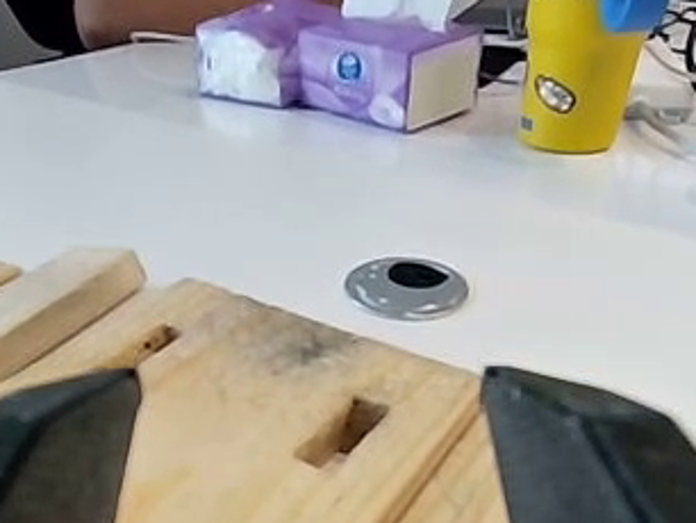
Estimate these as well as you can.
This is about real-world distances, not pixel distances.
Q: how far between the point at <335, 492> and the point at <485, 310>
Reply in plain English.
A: The distance separating the point at <335, 492> and the point at <485, 310> is roughly 157 millimetres.
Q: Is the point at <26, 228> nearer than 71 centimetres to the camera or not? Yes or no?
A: yes
